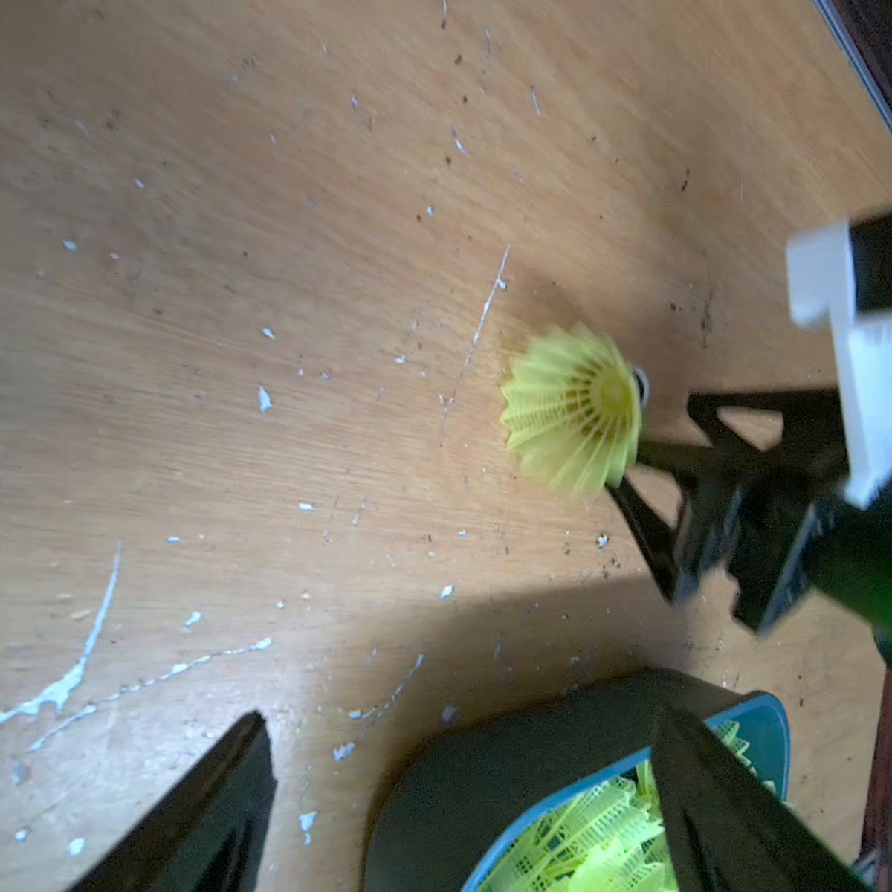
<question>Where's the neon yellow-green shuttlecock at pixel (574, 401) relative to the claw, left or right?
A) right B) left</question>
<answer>A</answer>
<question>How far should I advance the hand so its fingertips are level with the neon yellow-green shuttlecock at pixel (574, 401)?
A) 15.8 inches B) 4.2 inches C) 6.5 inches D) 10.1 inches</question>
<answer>C</answer>
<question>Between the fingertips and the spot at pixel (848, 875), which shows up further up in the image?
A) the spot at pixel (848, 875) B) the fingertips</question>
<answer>B</answer>
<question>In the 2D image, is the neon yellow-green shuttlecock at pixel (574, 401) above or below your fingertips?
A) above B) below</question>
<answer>A</answer>
